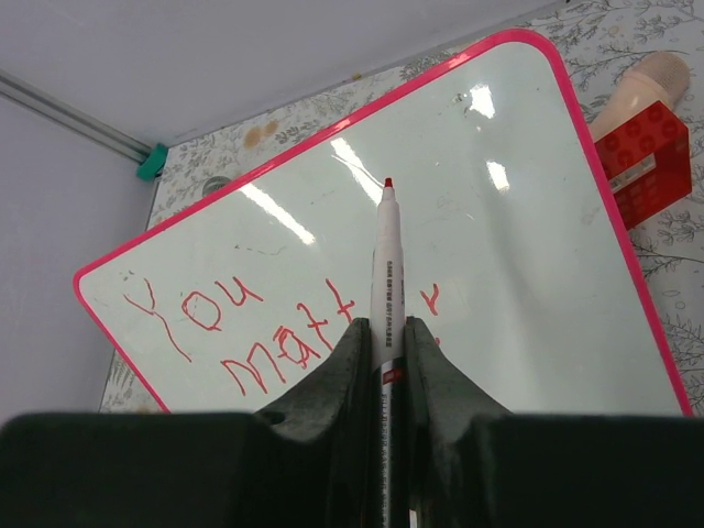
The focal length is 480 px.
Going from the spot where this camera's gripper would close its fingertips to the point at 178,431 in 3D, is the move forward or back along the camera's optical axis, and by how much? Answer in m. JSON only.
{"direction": "back", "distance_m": 0.115}

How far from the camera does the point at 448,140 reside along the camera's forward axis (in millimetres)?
255

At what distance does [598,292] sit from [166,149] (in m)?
0.870

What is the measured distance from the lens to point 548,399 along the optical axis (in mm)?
290

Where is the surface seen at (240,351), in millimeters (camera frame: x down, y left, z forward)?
(70, 89, 388)

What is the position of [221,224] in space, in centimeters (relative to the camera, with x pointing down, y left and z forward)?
(-2.7, 9.0, 33.8)

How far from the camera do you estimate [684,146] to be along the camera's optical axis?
0.303 metres

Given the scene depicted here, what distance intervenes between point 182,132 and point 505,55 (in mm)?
762

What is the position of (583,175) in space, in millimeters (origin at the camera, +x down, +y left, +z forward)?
(-45, -117, 232)

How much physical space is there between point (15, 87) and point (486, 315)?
852 mm

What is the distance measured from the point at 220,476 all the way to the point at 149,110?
0.901 m

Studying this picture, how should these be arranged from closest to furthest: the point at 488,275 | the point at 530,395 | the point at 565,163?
the point at 565,163 → the point at 488,275 → the point at 530,395

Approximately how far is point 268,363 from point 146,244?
0.130 m

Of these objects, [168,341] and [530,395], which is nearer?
[530,395]

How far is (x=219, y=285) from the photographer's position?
365 mm

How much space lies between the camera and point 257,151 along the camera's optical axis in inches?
29.10

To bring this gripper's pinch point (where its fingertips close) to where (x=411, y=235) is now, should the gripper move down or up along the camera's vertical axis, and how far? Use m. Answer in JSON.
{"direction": "up", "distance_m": 0.037}

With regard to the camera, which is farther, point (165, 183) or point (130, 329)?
point (165, 183)

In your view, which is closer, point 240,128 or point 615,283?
point 615,283

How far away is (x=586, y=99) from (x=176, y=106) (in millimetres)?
635

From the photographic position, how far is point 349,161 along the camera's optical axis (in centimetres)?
28.3

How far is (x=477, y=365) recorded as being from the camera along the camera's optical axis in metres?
0.302

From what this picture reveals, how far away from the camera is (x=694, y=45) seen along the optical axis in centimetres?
39.4

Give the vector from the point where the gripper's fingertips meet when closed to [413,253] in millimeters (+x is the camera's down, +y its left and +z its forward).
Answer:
(-26, -26, 143)

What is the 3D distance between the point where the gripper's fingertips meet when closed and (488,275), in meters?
0.143

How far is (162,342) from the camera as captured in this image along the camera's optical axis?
0.418m

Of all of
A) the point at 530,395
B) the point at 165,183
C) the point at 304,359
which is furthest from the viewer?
the point at 165,183
